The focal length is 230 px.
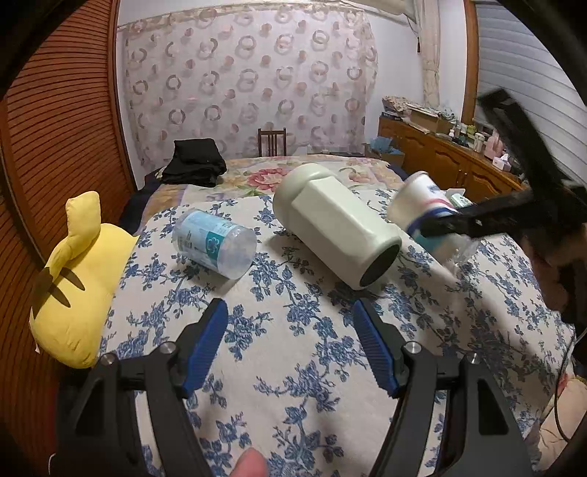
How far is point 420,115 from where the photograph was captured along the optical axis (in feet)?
4.522

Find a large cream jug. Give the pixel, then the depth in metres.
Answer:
[337,228], 0.200 metres

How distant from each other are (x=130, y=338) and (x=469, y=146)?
6.897ft

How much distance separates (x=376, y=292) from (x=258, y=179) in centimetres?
96.1

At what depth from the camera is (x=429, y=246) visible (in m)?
0.198

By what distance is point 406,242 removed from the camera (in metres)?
0.283

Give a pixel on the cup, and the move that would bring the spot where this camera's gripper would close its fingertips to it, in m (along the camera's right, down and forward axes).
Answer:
(421, 209), offset (0.126, -0.068, 0.061)

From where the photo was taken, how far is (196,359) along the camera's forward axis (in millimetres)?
72

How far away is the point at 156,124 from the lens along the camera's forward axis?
4.900 feet

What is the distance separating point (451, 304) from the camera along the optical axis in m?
0.199

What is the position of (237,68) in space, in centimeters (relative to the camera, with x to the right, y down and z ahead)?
(-44.8, -143.5, 139.2)

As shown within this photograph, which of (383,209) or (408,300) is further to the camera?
(383,209)

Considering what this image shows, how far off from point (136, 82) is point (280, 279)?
2.144 meters

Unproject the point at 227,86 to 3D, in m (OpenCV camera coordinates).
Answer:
(-0.532, -1.301, 1.477)

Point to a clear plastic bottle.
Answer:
[214,242]

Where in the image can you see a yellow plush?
(73, 279)

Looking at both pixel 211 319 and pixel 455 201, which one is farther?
pixel 455 201

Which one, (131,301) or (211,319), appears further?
(131,301)

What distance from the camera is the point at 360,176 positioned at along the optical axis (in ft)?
3.660

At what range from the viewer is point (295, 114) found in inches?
69.25

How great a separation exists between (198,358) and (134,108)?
2199 mm
